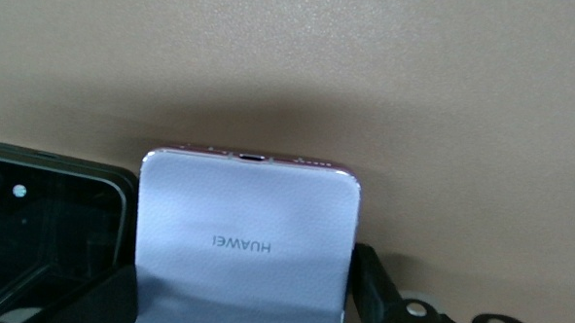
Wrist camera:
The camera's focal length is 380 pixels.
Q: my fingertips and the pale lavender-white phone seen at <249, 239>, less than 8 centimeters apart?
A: yes
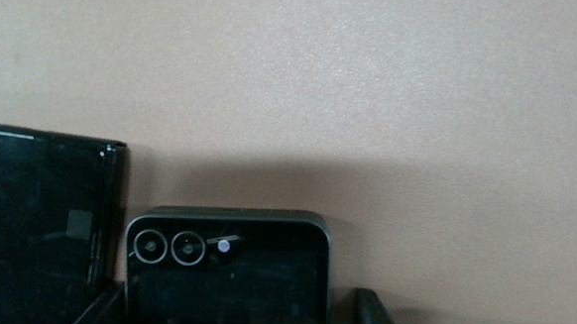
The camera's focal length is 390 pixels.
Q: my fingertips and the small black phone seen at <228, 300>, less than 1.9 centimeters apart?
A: no
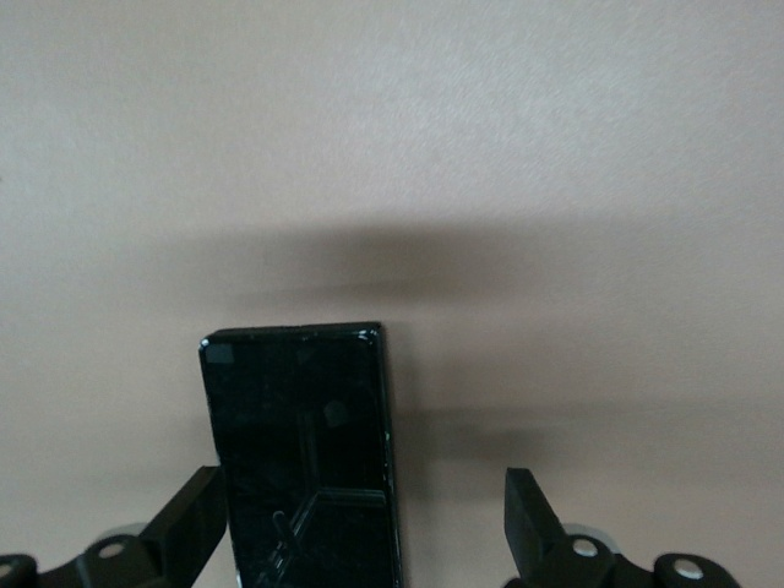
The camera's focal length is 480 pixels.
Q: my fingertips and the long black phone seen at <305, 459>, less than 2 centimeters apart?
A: no
